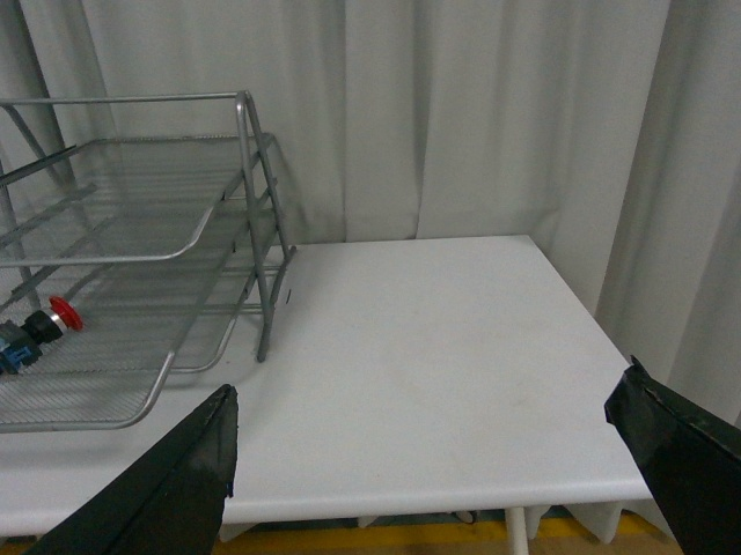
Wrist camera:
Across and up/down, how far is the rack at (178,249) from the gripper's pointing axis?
Left: 16.9cm and down: 9.8cm.
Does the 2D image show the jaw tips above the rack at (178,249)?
No.
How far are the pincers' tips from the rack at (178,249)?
33.3cm.
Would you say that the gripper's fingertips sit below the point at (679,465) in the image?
No.
